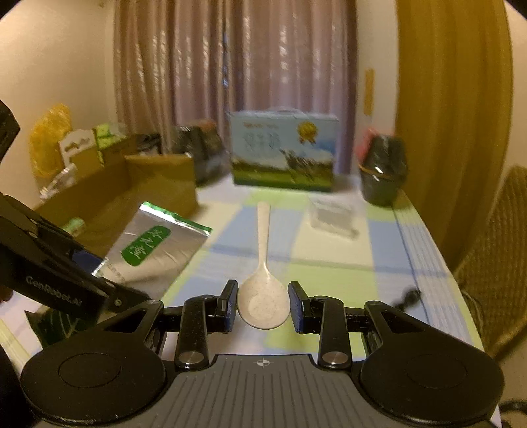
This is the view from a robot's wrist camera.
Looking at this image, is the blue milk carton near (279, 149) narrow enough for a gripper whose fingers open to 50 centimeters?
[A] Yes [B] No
A

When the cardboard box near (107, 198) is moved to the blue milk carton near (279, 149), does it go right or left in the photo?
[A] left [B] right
B

